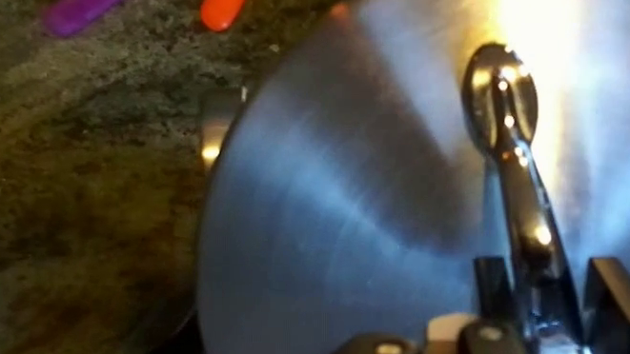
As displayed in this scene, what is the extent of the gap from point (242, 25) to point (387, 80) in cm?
35.1

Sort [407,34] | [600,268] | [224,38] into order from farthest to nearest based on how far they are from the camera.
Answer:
[224,38]
[407,34]
[600,268]

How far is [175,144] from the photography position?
0.534 m

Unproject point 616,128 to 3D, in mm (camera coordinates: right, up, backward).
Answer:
(77, 13, -171)

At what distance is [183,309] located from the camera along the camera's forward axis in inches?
22.10

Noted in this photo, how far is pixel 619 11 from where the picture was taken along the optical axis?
0.167 meters

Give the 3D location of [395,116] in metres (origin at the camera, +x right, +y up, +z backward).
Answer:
(0.020, 0.015, -0.176)

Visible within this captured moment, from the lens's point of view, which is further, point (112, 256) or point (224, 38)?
point (112, 256)

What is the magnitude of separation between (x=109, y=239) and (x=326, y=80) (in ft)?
1.363

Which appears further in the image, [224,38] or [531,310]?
[224,38]

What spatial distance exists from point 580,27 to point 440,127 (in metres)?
0.042

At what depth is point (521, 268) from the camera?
15.6cm

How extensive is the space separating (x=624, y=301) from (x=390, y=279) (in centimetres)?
6.5

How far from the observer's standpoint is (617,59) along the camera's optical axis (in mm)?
168

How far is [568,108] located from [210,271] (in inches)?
4.02

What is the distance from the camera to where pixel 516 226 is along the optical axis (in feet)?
0.522

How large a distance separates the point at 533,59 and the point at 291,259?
0.080 m

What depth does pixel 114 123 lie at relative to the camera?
53.5 cm

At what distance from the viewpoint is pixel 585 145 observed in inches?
6.77

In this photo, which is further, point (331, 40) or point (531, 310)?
point (331, 40)

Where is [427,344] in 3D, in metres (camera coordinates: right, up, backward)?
(0.021, -0.031, -0.128)

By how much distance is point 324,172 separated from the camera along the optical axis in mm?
180

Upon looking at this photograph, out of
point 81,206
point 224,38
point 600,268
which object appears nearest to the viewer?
point 600,268
